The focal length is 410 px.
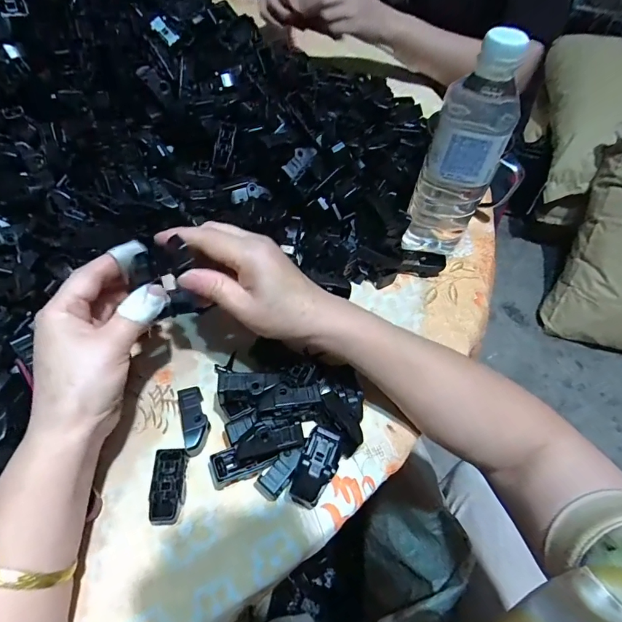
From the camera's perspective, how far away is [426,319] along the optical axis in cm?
40.7

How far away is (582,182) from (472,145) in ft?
4.311

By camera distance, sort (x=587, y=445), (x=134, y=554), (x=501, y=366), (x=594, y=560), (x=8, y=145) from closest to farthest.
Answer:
(x=594, y=560), (x=134, y=554), (x=587, y=445), (x=8, y=145), (x=501, y=366)

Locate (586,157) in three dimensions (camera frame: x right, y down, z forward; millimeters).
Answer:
(897, -500, 1337)

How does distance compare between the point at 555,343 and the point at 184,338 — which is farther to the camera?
the point at 555,343

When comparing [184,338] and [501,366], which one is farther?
[501,366]

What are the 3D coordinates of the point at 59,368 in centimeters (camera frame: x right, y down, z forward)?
(-14.3, 3.3, 23.4)

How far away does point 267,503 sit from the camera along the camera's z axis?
30.7 centimetres

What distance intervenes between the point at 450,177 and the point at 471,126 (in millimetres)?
45

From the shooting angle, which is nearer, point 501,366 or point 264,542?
point 264,542

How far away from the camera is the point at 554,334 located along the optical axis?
54.78 inches

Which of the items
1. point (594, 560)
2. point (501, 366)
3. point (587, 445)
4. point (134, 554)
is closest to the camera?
point (594, 560)

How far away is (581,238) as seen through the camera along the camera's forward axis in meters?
1.347

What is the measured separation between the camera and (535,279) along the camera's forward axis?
4.815 feet

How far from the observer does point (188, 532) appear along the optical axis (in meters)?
0.291

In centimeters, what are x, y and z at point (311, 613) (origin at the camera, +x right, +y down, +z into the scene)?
(0.2, 58.1, 78.8)

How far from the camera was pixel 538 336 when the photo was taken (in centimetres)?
139.6

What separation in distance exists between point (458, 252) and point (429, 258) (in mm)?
51

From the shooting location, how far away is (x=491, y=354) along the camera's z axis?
4.420 ft

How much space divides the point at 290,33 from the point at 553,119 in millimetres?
1188

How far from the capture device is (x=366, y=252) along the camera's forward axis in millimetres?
408

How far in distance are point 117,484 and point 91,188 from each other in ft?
0.888

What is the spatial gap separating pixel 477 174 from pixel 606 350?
4.334 ft
